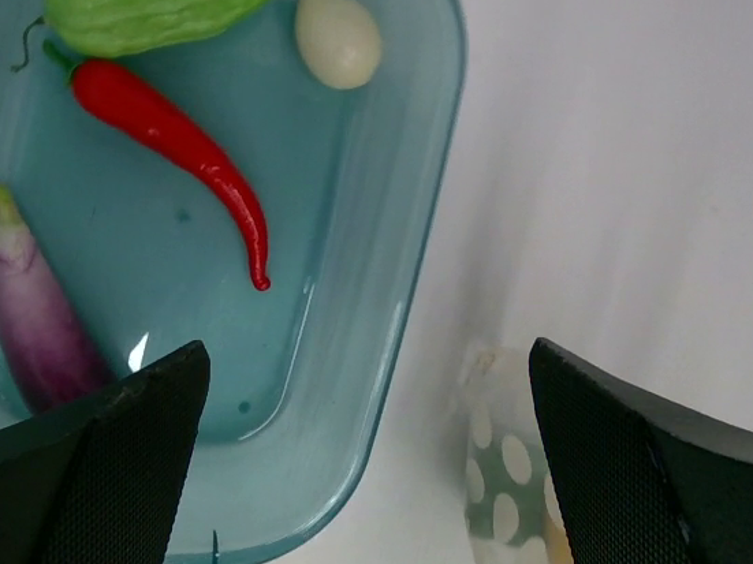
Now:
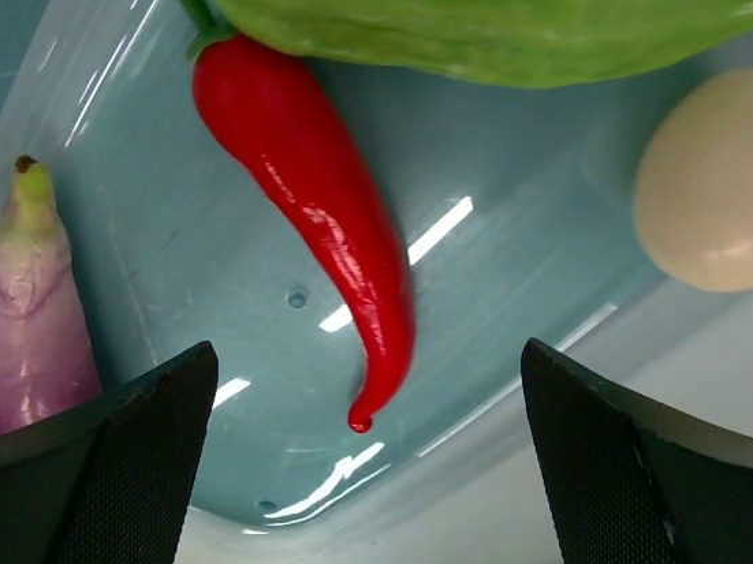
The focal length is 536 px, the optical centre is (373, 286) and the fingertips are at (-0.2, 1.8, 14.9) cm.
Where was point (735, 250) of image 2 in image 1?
[351, 56]
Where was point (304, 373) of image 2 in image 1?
[213, 269]
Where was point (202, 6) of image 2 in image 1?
[64, 57]
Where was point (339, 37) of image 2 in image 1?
[132, 31]
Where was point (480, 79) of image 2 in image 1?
[201, 30]
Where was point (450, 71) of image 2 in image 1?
[186, 28]
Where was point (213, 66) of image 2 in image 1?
[81, 78]
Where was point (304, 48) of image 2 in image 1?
[119, 44]
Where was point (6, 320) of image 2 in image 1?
[13, 278]
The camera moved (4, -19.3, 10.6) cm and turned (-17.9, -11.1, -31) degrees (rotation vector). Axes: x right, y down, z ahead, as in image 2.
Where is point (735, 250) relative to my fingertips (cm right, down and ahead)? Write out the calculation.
In image 1: (351, 56)
Lens distortion: small
Without the rotation = (351, 56) rotated by (17.9, 11.1, 31) degrees = (664, -127)
Shift in y = -127 - 250 = -377 px
Pixels from centre = -127 - 286 = -413 px
Depth = (focal length * move down - pixels from centre * move ahead) / shift = (536 * (-19.3) - (-413) * 10.6) / (-377) = (-10344.8 - (-4377.8)) / (-377) = -5967 / (-377) = 15.8 cm
Right of the camera ≈ 10.9 cm
Down from the camera ≈ -1.1 cm
From the fingertips = (right, down, depth) - fingertips = (10.9, -1.1, 15.8) - (-0.2, 1.8, 14.9) = (11.1, -2.9, 0.9) cm
If I closed now, would that point be between the fingertips? no
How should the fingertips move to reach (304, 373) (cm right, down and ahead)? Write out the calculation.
In image 1: (213, 269)
Lens distortion: small
Without the rotation = (213, 269) rotated by (17.9, 11.1, 31) degrees = (388, 47)
Shift in y = 47 - 373 = -326 px
Pixels from centre = 47 - 286 = -239 px
Depth = (focal length * move down - pixels from centre * move ahead) / shift = (536 * (-19.3) - (-239) * 10.6) / (-326) = (-10344.8 - (-2533.4)) / (-326) = -7811.4 / (-326) = 24.0 cm
Right of the camera = (x - centre x) * depth / focal length = (304 - 373) * 24.0 / 536 = -3.1 cm
Down from the camera = (y - centre y) * depth / focal length = (373 - 286) * 24.0 / 536 = 3.9 cm
From the fingertips = (right, down, depth) - fingertips = (-3.1, 3.9, 24.0) - (-0.2, 1.8, 14.9) = (-2.9, 2.1, 9.1) cm
If I closed now, would that point be between the fingertips? no
